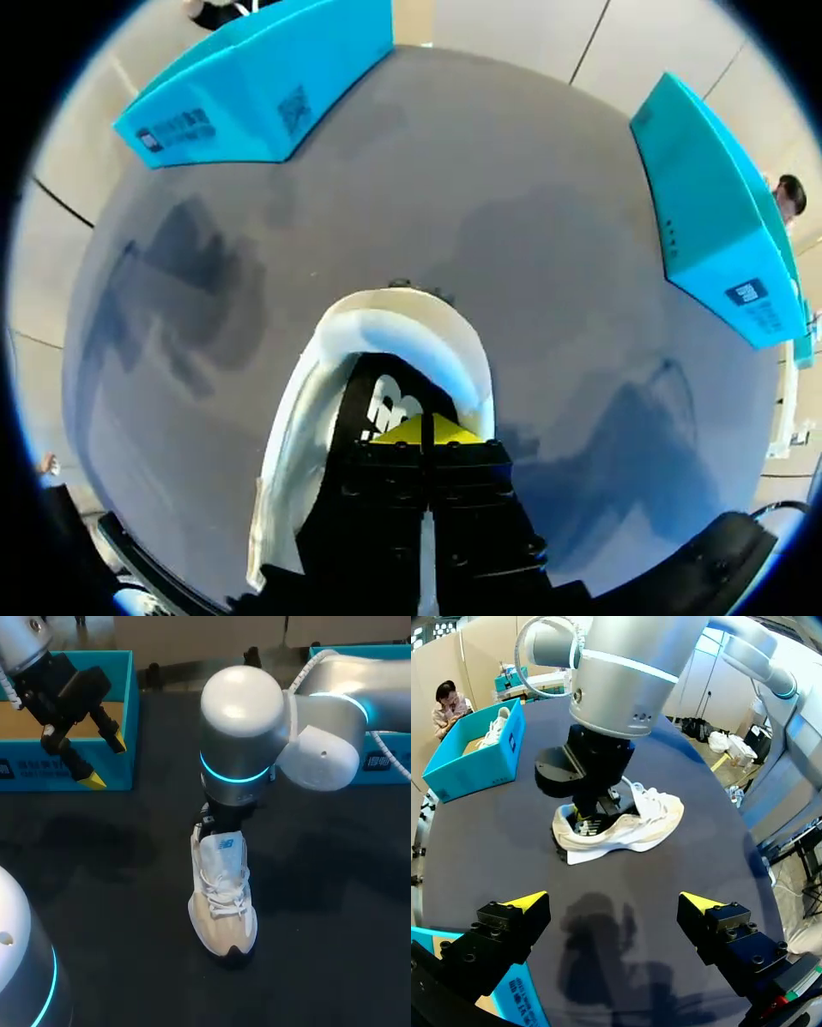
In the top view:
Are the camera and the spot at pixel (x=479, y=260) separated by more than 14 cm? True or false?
true
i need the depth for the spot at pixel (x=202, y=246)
That's 18.7 cm.
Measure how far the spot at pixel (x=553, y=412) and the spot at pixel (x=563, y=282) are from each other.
roughly 10.1 cm
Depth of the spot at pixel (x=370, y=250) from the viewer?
The camera is 19.1 cm from the spot at pixel (x=370, y=250).
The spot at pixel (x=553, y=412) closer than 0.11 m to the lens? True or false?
false
